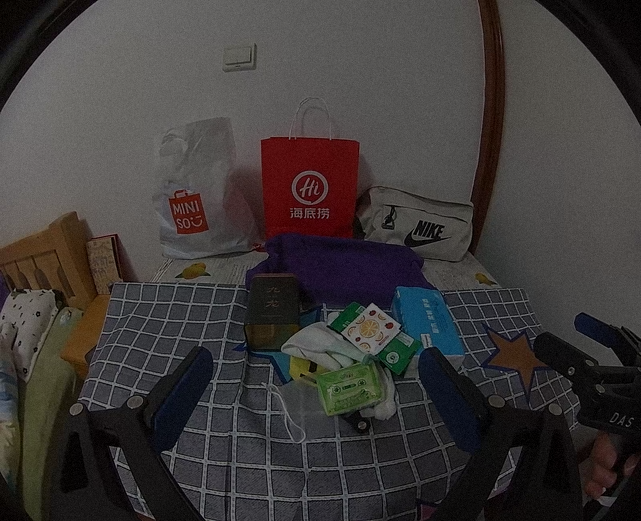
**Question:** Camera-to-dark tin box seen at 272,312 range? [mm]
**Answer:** roughly 345 mm

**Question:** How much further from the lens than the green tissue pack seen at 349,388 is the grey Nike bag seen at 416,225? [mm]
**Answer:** roughly 315 mm

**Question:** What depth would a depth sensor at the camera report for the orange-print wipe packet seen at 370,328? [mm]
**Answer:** roughly 332 mm

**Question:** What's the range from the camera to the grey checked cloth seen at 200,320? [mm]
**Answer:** roughly 393 mm

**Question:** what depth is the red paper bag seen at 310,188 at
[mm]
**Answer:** roughly 554 mm

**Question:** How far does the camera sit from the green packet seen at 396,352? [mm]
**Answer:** roughly 308 mm

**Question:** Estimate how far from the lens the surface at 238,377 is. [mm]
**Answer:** roughly 308 mm

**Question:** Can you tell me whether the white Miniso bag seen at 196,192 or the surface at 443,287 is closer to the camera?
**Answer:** the white Miniso bag seen at 196,192

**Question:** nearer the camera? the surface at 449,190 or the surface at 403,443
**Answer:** the surface at 403,443

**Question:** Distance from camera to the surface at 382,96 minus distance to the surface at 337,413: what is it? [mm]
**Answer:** roughly 276 mm

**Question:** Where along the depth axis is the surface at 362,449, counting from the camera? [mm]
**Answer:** roughly 241 mm

